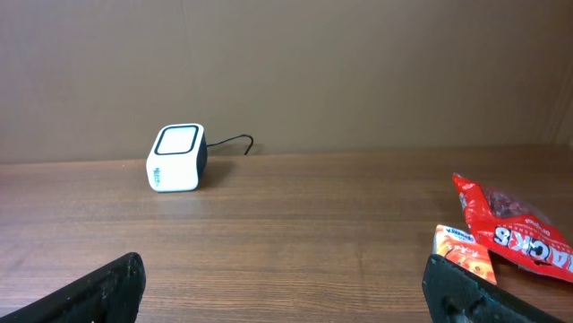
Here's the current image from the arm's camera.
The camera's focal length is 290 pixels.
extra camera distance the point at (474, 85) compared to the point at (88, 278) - 0.50 metres.
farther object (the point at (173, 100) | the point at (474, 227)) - The point at (173, 100).
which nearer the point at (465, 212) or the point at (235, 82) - The point at (465, 212).
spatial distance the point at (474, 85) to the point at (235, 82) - 0.48 metres.
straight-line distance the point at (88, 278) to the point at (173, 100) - 0.59 metres.
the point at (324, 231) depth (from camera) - 0.40 metres.
